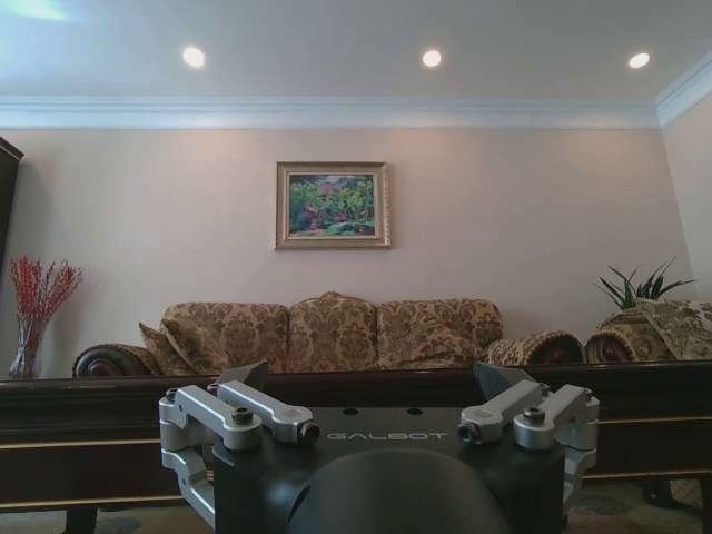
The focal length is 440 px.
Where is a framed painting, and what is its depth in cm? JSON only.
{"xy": [332, 205], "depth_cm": 289.3}
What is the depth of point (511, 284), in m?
2.825
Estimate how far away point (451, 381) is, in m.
0.702
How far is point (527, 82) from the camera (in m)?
2.949
